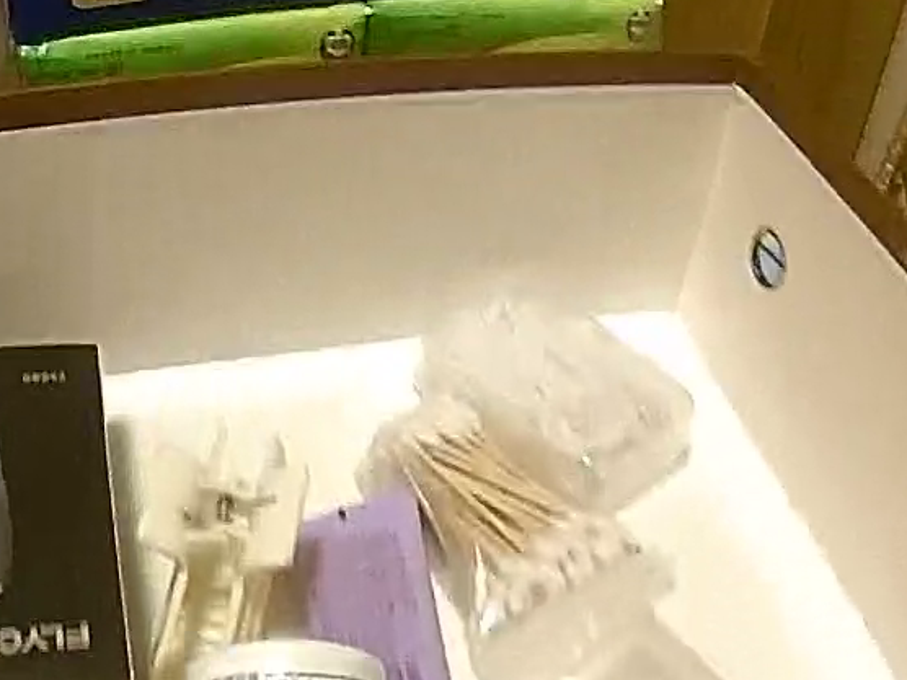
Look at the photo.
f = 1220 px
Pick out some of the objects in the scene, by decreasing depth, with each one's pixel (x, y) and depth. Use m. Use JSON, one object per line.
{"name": "clear plastic container", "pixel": [575, 406], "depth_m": 0.389}
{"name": "cotton swab bundle", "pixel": [473, 494], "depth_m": 0.371}

